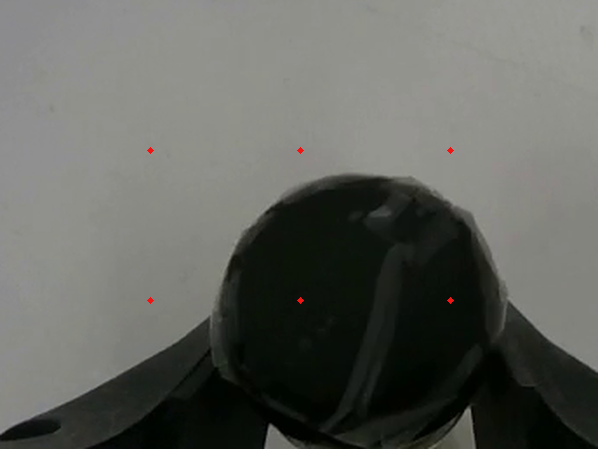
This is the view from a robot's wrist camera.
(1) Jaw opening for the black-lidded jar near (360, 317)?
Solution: 40 mm
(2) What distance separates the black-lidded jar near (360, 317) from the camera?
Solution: 97 mm
